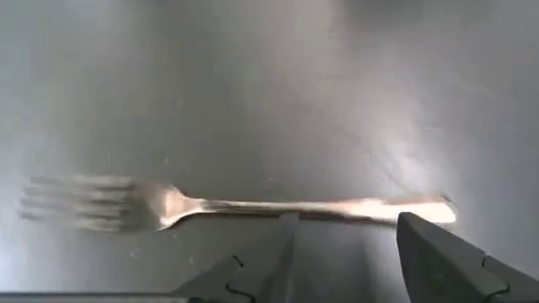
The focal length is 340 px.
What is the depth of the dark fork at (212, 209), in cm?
15.8
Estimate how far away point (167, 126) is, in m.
0.165
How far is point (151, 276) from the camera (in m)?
0.148
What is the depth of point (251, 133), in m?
0.163
